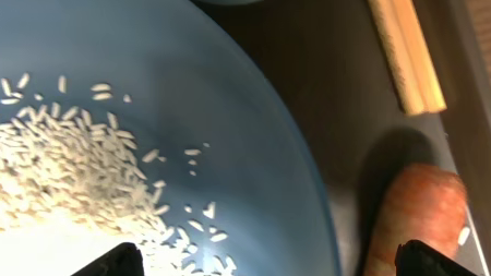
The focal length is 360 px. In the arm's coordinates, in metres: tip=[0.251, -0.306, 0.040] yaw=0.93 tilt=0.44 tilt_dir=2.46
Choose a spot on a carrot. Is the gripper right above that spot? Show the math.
Carrot: pixel (422, 212)
Spot straight below the gripper: (261, 225)
Offset right in the picture ≈ 0.051 m
Offset up in the picture ≈ 0.010 m
Picture right, in the arm's axes = (cos(yaw), sin(yaw)) = (cos(0.93), sin(0.93)) = (0.598, 0.802)
Picture up, in the arm's axes = (-sin(yaw), cos(yaw)) = (-0.802, 0.598)
Move = offset right × picture right + offset up × picture up = 0.051 × (0.598, 0.802) + 0.010 × (-0.802, 0.598) = (0.022, 0.047) m
Target = tip + move = (0.251, -0.306) + (0.022, 0.047) = (0.273, -0.259) m
Length of the move = √(0.022² + 0.047²) = 0.052 m
Lined up (within 0.02 m)? 0.052 ≥ 0.02, so no
